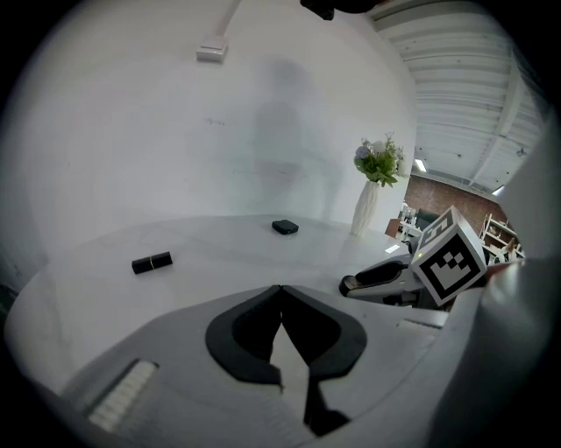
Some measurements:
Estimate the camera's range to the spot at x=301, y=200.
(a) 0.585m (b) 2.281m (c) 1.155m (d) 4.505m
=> (a) 0.585m
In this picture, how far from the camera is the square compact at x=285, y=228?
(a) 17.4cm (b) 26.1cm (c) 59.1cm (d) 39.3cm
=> (d) 39.3cm
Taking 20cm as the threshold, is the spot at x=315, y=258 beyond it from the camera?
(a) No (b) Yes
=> (b) Yes
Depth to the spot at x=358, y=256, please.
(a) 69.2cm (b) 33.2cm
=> (b) 33.2cm
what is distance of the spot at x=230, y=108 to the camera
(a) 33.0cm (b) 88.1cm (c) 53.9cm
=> (a) 33.0cm
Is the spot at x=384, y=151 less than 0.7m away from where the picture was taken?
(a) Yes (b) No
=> (a) Yes
